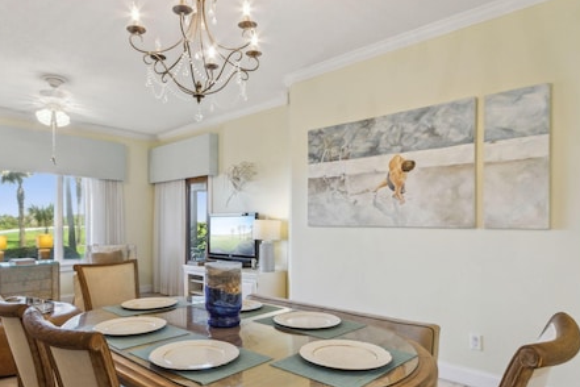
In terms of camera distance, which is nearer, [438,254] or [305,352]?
[305,352]

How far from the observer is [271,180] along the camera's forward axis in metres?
4.86

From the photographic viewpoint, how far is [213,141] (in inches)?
218

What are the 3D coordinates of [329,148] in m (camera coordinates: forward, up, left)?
(3.64, 0.40, -0.34)

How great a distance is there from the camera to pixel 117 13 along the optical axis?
2.79 metres

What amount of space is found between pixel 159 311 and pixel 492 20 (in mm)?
2888

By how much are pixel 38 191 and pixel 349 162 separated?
15.0 ft

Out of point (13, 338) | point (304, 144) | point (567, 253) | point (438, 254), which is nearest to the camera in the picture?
point (13, 338)

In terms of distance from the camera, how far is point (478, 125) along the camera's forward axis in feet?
9.54

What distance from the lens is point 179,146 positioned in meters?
5.92

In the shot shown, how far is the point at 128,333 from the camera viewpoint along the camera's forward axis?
4.84 feet

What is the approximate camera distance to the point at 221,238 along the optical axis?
16.6 ft

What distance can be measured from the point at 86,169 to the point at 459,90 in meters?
5.01

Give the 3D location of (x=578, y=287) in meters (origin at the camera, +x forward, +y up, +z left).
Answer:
(2.51, -0.59, -1.76)

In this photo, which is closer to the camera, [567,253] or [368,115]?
[567,253]

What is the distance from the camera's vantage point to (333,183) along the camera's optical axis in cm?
357

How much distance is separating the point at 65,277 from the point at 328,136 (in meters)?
4.33

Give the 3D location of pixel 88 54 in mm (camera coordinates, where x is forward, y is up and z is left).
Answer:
(3410, 1200, 1760)

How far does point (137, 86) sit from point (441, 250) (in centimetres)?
343

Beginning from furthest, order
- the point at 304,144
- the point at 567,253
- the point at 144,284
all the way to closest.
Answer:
the point at 144,284, the point at 304,144, the point at 567,253

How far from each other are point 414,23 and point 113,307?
2843 mm

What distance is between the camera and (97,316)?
1801 mm

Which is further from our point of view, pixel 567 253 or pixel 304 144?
pixel 304 144
